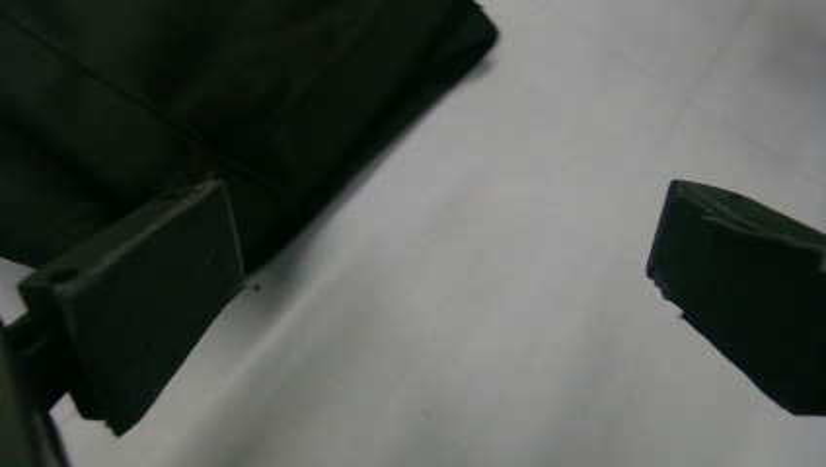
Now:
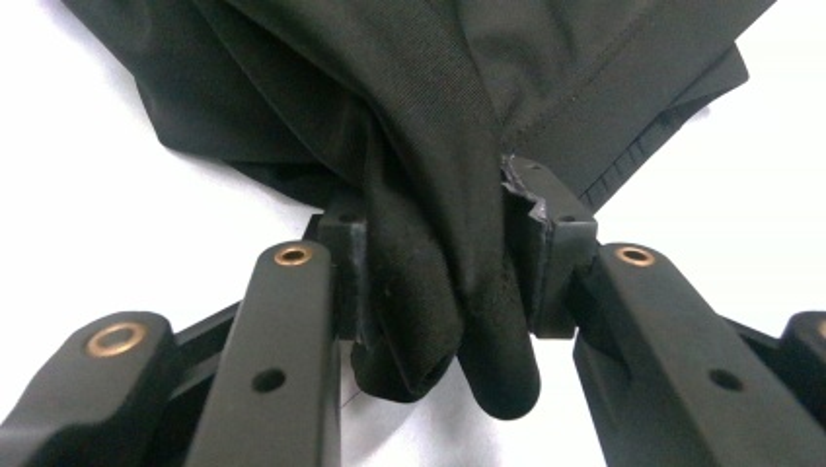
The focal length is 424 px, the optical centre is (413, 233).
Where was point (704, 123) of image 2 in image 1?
[483, 78]
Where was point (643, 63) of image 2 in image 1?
[381, 44]
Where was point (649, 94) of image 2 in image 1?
[392, 64]
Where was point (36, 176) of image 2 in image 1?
out of view
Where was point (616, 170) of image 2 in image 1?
[393, 124]
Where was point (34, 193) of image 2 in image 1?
out of view
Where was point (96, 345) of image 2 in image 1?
out of view
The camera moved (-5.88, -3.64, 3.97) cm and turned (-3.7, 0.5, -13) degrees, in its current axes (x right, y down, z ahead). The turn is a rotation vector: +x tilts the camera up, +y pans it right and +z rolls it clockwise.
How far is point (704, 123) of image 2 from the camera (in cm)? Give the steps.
Match in image 1: (483, 78)
Lens distortion: small
With the camera's turn undone = (483, 78) rotated by (3.7, -0.5, 13) degrees = (518, 67)
Disparity in x = 518 - 704 = -186 px
Pixels from centre = 518 - 413 = 105 px
Depth = (focal length * move right - pixels from centre * move ahead) / disparity = (424 * (-5.88) - 105 * 3.97) / (-186) = (-2493.12 - 416.85) / (-186) = -2909.97 / (-186) = 15.6 cm
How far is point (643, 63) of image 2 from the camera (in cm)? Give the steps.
Match in image 1: (381, 44)
Lens distortion: small
With the camera's turn undone = (381, 44) rotated by (3.7, -0.5, 13) degrees = (424, 7)
Disparity in x = 424 - 643 = -219 px
Pixels from centre = 424 - 413 = 11 px
Depth = (focal length * move right - pixels from centre * move ahead) / disparity = (424 * (-5.88) - 11 * 3.97) / (-219) = (-2493.12 - 43.67) / (-219) = -2536.79 / (-219) = 11.6 cm
